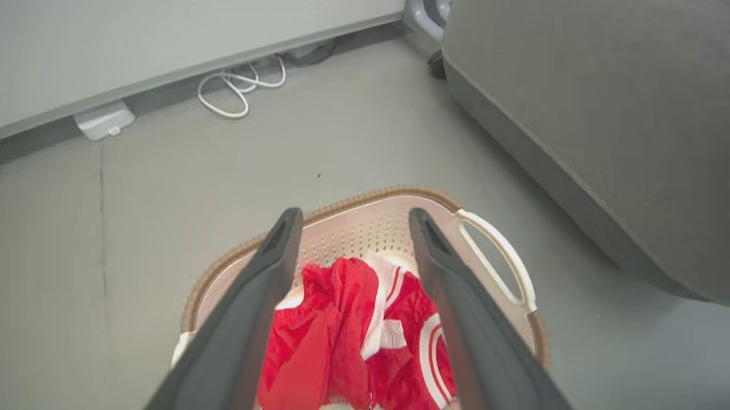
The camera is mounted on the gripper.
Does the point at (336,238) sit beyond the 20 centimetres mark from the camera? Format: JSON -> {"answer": true}
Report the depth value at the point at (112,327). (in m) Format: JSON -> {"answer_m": 0.363}
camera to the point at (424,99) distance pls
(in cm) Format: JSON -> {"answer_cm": 63.1}
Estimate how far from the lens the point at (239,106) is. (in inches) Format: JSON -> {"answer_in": 23.3}
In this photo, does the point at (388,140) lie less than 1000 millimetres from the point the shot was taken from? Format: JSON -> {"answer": true}
